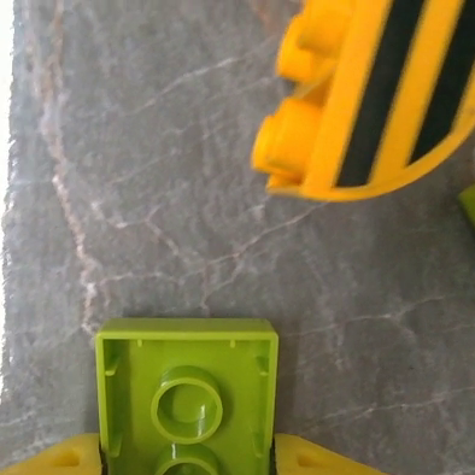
In the camera's image, would moving the striped orange curved brick near column 392, row 84 straight to the left head it toward the lime green brick near column 188, row 404? yes
Considering only the striped orange curved brick near column 392, row 84 and the lime green brick near column 188, row 404, is the striped orange curved brick near column 392, row 84 in the foreground or the background? the foreground
A robot must accept the correct claim about distance to the camera. Which does it accept: the lime green brick near column 188, row 404 is nearer or the striped orange curved brick near column 392, row 84 is nearer? the striped orange curved brick is nearer
If the gripper were lined up over the lime green brick near column 188, row 404 but meant to reach the striped orange curved brick near column 392, row 84, which way should it shift in the image, right or left? right
